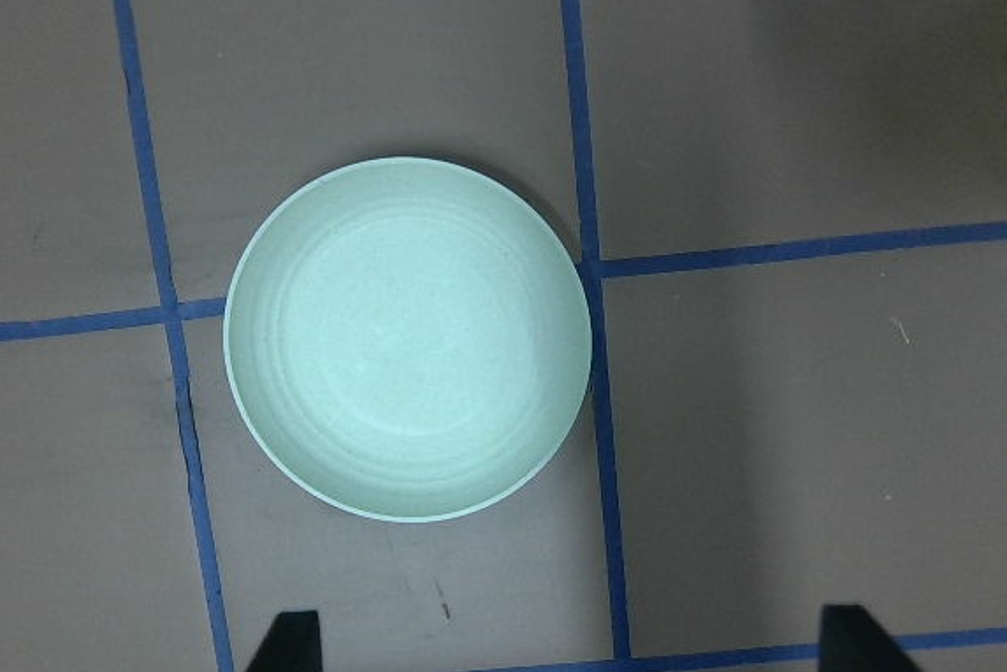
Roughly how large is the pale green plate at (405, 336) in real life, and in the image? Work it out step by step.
Physical size ~ 20.2 cm
Opposite edges: (224, 339), (591, 339)
Size in the image = 591 - 224 = 367 px
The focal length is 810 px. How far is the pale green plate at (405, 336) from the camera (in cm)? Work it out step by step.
Depth = focal length * physical size / size in the image = 810 * 20.2 / 367 = 44.6 cm
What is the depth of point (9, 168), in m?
0.462
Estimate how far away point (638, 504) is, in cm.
48.1
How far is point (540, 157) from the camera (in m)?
0.453
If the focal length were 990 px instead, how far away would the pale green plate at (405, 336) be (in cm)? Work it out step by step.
Depth = focal length * physical size / size in the image = 990 * 20.2 / 367 = 54.5 cm
